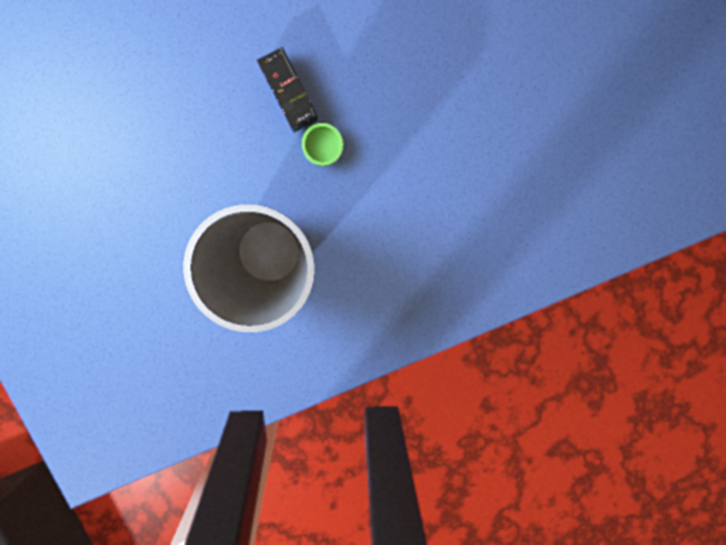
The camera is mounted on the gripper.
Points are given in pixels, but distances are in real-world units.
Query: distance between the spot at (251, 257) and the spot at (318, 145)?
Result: 12.8 centimeters.
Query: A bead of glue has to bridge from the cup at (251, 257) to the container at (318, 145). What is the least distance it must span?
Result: 6.0 centimeters.
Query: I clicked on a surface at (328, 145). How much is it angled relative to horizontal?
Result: 0 deg.
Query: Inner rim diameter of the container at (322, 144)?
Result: 3.3 centimeters.
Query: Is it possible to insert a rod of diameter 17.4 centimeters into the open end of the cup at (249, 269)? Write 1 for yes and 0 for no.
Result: 0
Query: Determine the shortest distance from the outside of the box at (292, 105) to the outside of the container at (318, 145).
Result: 0.5 centimeters.
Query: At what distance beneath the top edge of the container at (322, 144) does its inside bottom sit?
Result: 1.7 centimeters.
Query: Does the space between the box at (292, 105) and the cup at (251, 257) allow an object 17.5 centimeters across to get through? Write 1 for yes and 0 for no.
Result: 0
